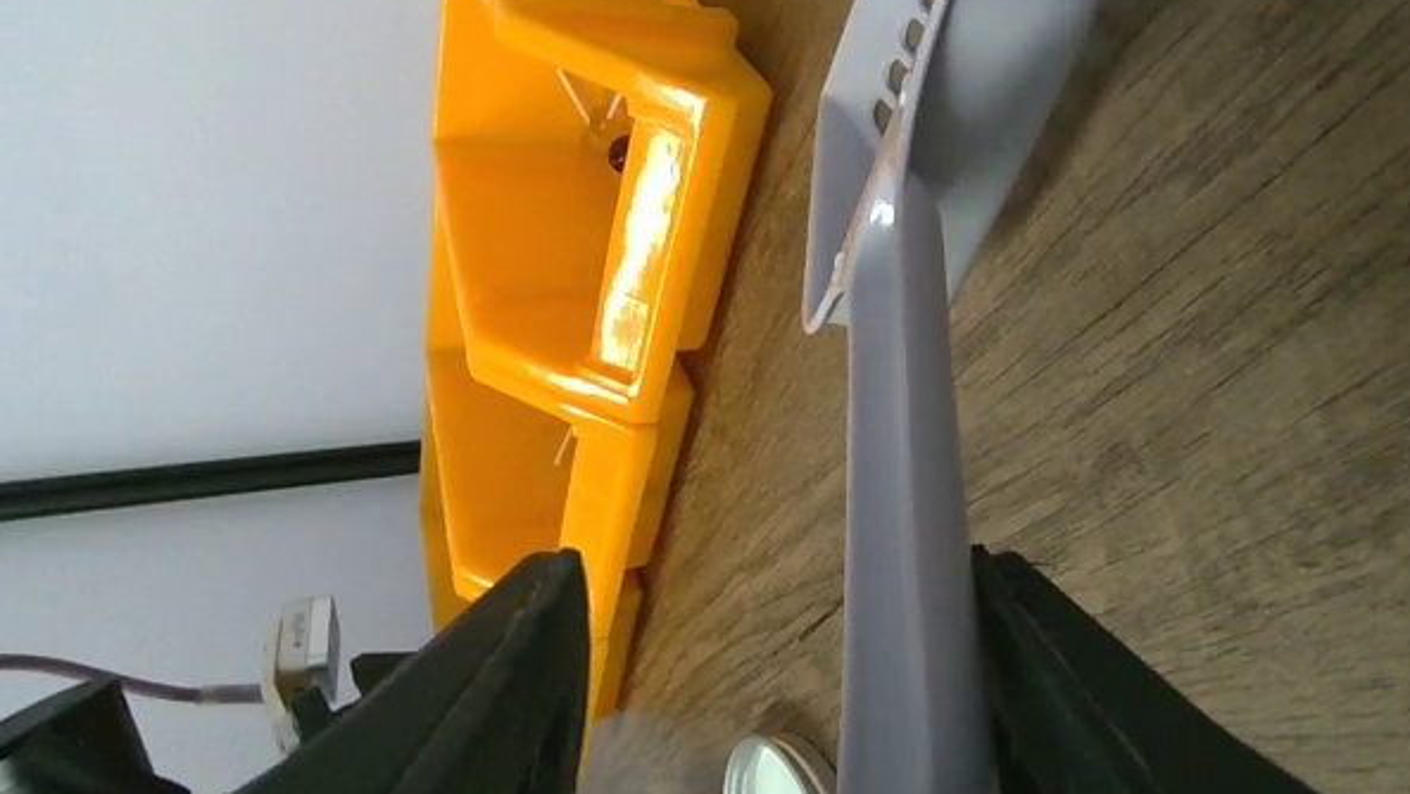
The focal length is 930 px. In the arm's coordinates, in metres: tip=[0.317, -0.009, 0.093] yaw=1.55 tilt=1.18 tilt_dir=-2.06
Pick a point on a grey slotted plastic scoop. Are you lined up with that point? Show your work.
Grey slotted plastic scoop: pixel (968, 20)
Going straight down, the gripper lands at: (1306, 515)
Gap right in the image ≈ -0.020 m
Gap up in the image ≈ 0.070 m
Image right, in the arm's axes = (cos(yaw), sin(yaw)) = (cos(1.55), sin(1.55)) = (0.021, 1.000)
Image up, in the arm's axes = (-sin(yaw), cos(yaw)) = (-1.000, 0.021)
Move = gap right · image right + gap up · image up = -0.020 · (0.021, 1.000) + 0.070 · (-1.000, 0.021) = (-0.070, -0.019) m
Target = tip + move = (0.317, -0.009) + (-0.070, -0.019) = (0.247, -0.028) m
Length of the move = √((-0.070)² + (-0.019)²) = 0.073 m
Lined up (within 0.02 m)? 0.073 ≥ 0.02, so no
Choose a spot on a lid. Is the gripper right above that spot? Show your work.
Lid: pixel (778, 783)
Going straight down, the gripper lands at: (1306, 515)
Gap right in the image ≈ -0.170 m
Gap up in the image ≈ -0.125 m
Image right, in the arm's axes = (cos(yaw), sin(yaw)) = (cos(1.55), sin(1.55)) = (0.021, 1.000)
Image up, in the arm's axes = (-sin(yaw), cos(yaw)) = (-1.000, 0.021)
Move = gap right · image right + gap up · image up = -0.170 · (0.021, 1.000) + (-0.125) · (-1.000, 0.021) = (0.121, -0.173) m
Target = tip + move = (0.317, -0.009) + (0.121, -0.173) = (0.438, -0.182) m
Length of the move = √(0.121² + (-0.173)²) = 0.211 m
Lined up (within 0.02 m)? 0.211 ≥ 0.02, so no
